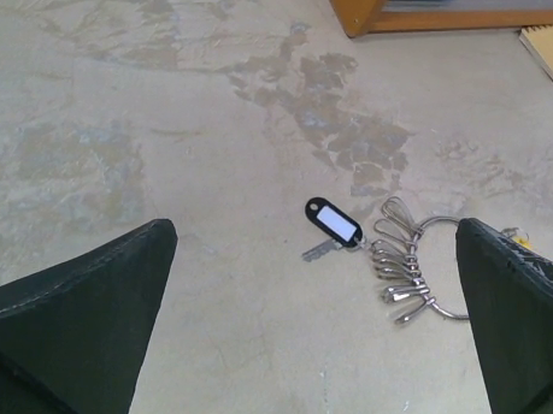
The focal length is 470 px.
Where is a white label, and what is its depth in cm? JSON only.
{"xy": [335, 222], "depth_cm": 35.4}
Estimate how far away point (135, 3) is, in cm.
38.5
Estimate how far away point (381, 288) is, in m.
0.345
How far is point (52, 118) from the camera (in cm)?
31.4
